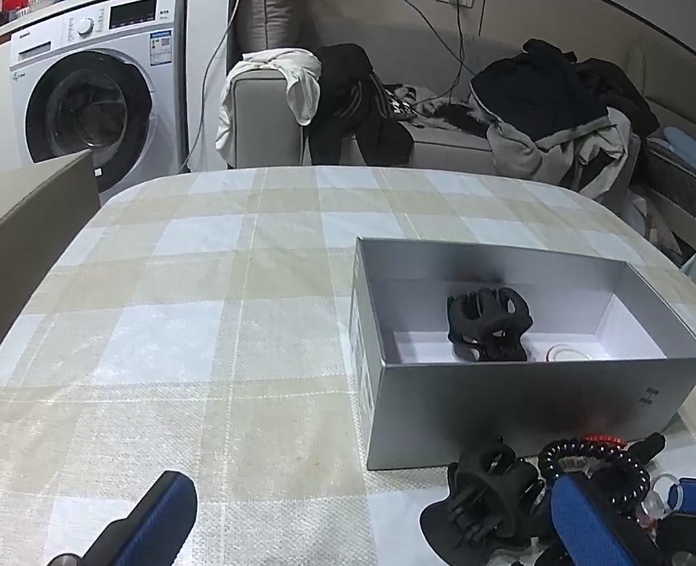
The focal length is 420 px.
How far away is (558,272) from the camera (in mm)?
237

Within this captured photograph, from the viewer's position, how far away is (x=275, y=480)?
6.55 inches

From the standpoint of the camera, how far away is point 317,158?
3.553 ft

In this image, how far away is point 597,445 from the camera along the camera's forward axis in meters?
0.161

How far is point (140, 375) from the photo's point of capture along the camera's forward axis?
214mm

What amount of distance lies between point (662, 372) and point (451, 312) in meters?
0.121

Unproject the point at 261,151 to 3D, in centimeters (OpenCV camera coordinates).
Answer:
(-23.3, -36.2, 108.1)

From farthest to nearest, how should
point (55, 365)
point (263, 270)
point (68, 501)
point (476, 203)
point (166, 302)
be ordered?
1. point (476, 203)
2. point (263, 270)
3. point (166, 302)
4. point (55, 365)
5. point (68, 501)

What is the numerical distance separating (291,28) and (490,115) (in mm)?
730

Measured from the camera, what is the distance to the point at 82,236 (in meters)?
0.364

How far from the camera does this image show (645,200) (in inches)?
54.59

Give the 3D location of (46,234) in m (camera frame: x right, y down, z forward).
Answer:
(-0.346, -0.072, 0.388)

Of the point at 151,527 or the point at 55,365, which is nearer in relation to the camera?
the point at 151,527

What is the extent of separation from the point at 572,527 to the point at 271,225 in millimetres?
346

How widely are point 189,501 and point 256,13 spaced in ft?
4.676

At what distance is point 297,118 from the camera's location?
3.391 feet

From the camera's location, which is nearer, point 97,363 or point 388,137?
point 97,363

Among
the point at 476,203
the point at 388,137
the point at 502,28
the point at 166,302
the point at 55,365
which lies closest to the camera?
the point at 55,365

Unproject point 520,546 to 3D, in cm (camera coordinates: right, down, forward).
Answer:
(6.9, 10.3, 13.2)

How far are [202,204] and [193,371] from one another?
253mm

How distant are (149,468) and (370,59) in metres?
1.648

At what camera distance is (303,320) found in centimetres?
26.5

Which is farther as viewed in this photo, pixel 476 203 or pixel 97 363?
pixel 476 203
